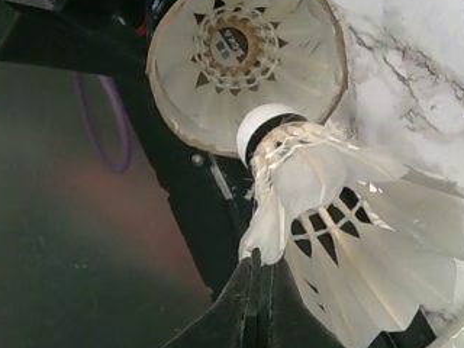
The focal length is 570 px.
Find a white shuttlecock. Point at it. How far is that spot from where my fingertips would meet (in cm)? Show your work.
Where the fingertips would meet: at (266, 265), depth ≈ 14.9 cm
White shuttlecock: at (251, 38), depth ≈ 21.3 cm
Ahead = object depth - fingertip depth = 21.3 - 14.9 = 6.4 cm
Right of the fingertips ≈ -0.8 cm
Down from the fingertips ≈ -7.6 cm
Distance = sqrt(ahead^2 + right^2 + down^2) = sqrt(6.4^2 + (-0.8)^2 + (-7.6)^2) = 10.0 cm
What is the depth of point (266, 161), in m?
0.162
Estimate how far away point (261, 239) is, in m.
0.150
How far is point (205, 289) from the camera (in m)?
0.507
